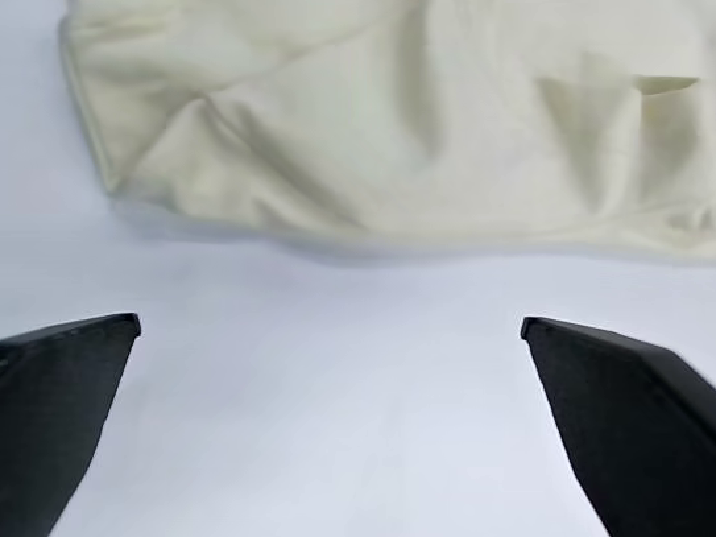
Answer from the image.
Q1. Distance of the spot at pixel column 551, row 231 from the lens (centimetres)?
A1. Approximately 16.8 centimetres.

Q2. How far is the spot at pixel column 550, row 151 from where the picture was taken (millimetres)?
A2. Somewhere near 171 millimetres.

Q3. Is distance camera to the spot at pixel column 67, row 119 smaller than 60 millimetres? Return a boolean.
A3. False

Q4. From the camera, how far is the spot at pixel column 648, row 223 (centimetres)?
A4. That's 17.8 centimetres.

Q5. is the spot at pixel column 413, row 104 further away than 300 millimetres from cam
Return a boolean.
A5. False

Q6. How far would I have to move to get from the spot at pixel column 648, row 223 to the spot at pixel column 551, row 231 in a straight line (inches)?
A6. Around 1.8 inches.

